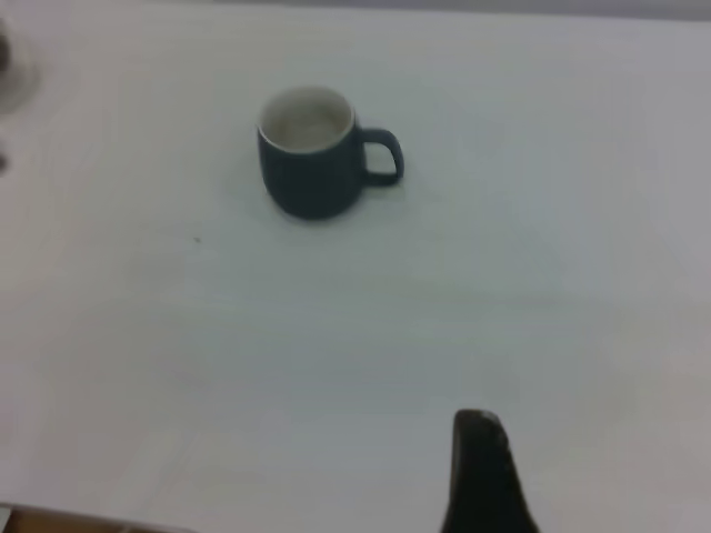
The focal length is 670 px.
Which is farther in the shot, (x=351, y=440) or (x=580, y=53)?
(x=580, y=53)

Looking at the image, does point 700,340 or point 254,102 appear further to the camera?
point 254,102

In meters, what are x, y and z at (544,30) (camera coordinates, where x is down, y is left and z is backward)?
(-0.250, -0.201, -0.703)

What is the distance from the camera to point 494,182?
599mm

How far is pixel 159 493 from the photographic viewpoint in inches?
18.61

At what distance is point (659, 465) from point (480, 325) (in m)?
0.153

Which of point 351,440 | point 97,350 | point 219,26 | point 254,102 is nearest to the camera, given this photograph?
point 351,440

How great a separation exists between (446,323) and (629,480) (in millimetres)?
165

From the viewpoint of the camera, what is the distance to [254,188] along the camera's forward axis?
616 millimetres

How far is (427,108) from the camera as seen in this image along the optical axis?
655 mm

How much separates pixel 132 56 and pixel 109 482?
1.513ft

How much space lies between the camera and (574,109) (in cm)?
63.9

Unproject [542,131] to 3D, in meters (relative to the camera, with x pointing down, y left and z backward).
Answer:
(-0.130, -0.178, -0.627)

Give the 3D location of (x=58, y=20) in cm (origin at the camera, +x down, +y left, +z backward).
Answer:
(-28.8, 33.2, -77.8)

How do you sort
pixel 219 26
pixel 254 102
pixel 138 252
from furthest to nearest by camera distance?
pixel 219 26 → pixel 254 102 → pixel 138 252

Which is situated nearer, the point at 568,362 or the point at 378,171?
the point at 568,362

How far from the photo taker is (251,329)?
53.7cm

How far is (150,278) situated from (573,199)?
0.366m

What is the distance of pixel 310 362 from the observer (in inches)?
20.34

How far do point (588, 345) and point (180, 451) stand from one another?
309 millimetres

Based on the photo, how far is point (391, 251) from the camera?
0.567 metres

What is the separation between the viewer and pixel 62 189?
637 millimetres

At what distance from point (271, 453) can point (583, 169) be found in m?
0.361
